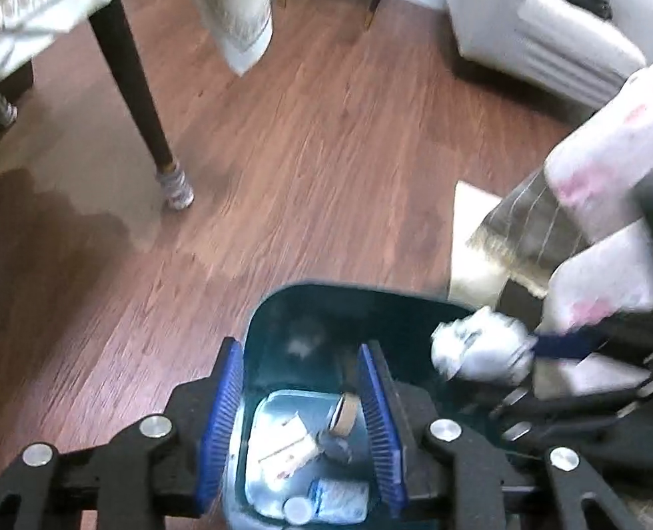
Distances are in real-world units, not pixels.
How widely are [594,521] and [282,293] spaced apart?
0.28 m

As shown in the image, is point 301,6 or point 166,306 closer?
point 166,306

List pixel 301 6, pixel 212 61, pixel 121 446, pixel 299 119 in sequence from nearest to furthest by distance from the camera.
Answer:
pixel 121 446, pixel 299 119, pixel 212 61, pixel 301 6

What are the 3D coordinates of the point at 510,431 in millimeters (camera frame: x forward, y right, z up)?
(143, 74, -67)

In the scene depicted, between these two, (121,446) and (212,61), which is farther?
(212,61)

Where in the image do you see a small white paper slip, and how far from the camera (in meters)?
(286, 439), 0.511 meters

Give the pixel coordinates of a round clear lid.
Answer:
(296, 509)

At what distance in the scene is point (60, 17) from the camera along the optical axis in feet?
0.63

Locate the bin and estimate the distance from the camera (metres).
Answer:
(276,319), 0.351 metres

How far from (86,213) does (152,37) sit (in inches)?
25.72

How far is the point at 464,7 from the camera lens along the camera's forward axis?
99.1 centimetres

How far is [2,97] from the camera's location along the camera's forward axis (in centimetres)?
64.6

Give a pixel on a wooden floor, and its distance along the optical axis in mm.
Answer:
(304,152), 810 mm

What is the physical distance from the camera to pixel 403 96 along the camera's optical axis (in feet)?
3.26

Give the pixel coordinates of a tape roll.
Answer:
(343, 413)

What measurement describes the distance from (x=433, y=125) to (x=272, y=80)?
0.41 meters

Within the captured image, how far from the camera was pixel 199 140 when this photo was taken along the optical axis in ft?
2.54

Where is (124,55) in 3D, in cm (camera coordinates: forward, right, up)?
(40.2, -24.0, 25.1)

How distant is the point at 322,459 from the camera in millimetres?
508

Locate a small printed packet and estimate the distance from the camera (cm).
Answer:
(338, 499), 47.0 cm

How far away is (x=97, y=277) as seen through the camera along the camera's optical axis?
1.902ft

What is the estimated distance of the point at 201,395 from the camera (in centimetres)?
9.1

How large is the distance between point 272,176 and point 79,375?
1.612 ft
